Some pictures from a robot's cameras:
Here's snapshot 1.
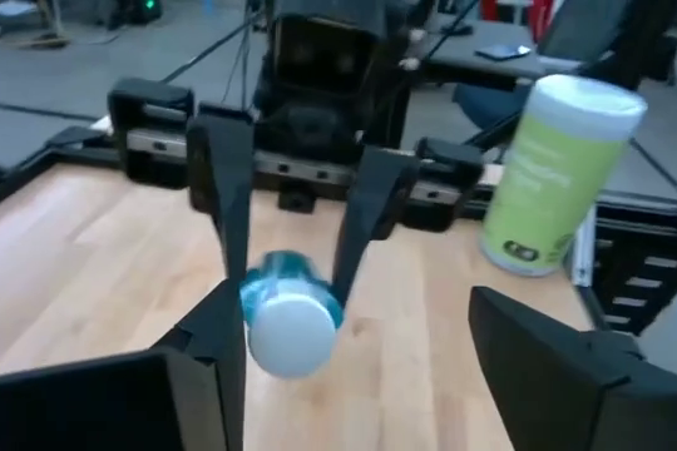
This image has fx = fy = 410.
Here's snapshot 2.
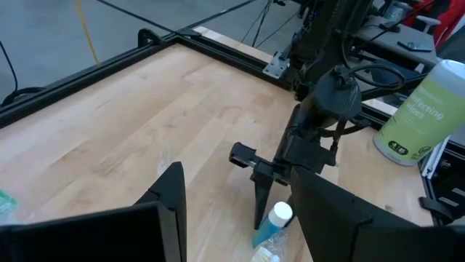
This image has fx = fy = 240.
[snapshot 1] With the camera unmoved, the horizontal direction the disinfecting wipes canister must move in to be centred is left.
